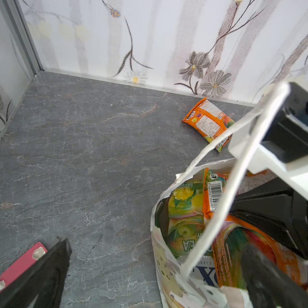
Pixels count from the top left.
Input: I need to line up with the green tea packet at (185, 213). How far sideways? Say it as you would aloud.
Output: forty-two millimetres right
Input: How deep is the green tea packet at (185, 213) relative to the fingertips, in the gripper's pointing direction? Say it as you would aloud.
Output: one hundred three millimetres
